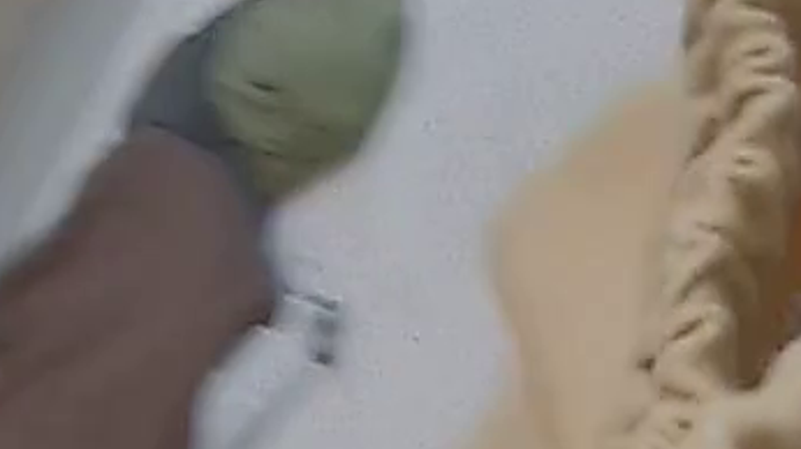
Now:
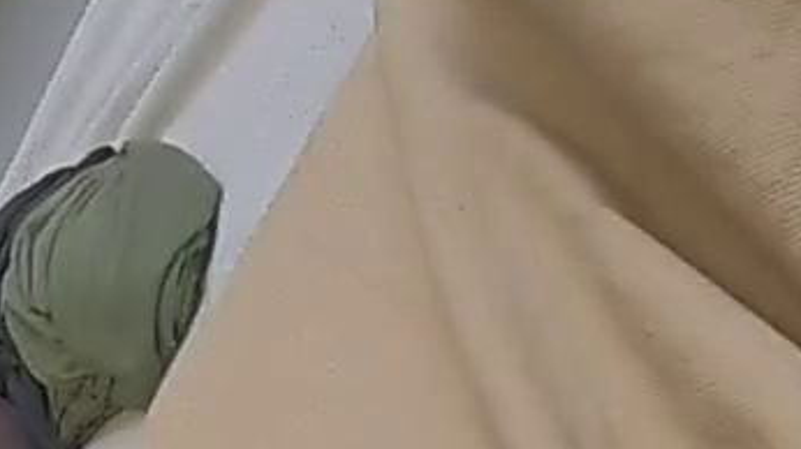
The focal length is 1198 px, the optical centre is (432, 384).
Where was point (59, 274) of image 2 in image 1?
[283, 55]
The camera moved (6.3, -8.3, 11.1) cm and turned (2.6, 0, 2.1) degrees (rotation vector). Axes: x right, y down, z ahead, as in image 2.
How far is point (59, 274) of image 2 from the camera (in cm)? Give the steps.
Same point in image 1: (283, 55)
Lens distortion: too large to triangulate
Depth by eye ≈ 42.1 cm
